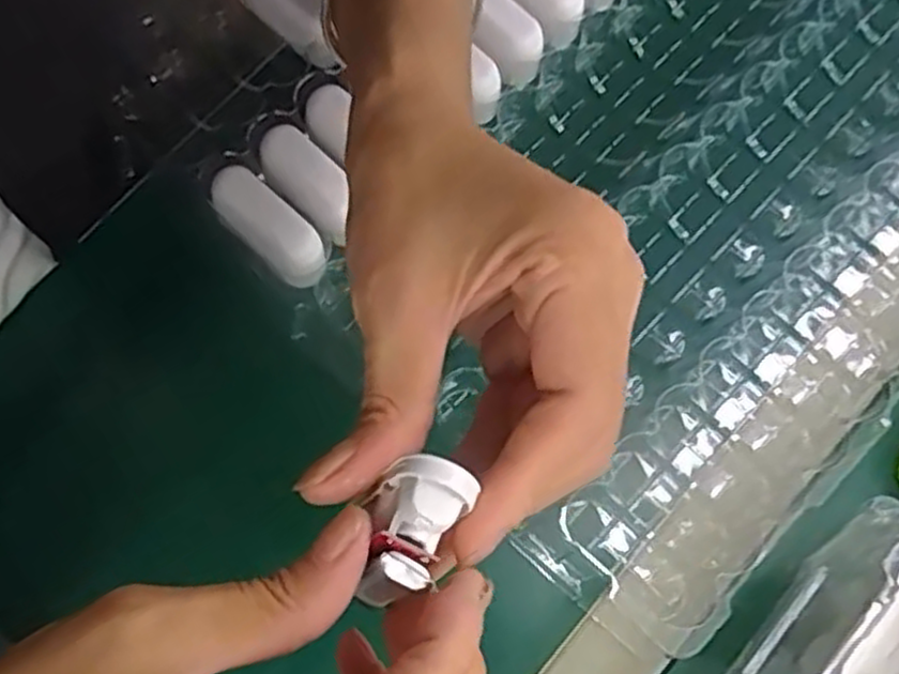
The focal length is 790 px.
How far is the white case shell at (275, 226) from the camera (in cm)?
36.9
